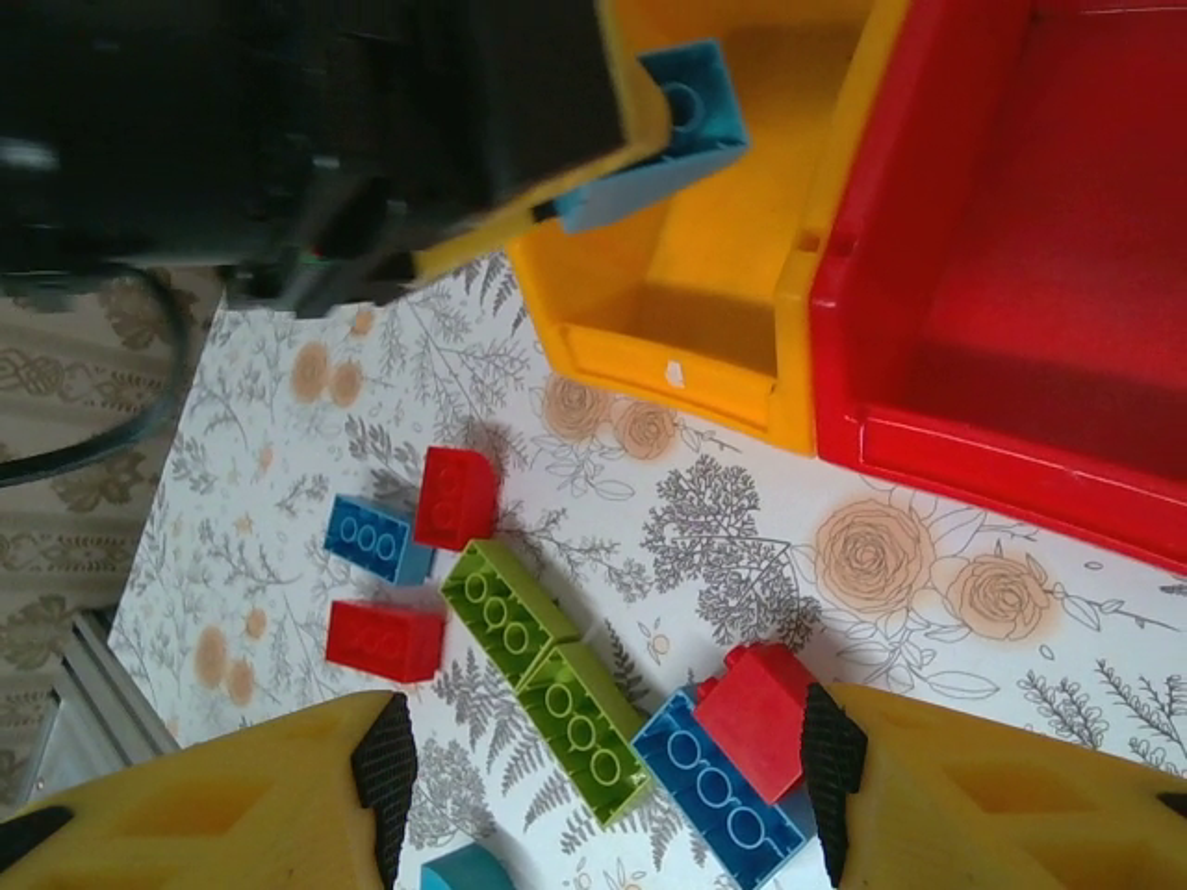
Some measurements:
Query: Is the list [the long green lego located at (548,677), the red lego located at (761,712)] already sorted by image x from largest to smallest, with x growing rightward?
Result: No.
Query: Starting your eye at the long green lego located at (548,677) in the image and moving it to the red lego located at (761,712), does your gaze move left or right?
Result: Right.
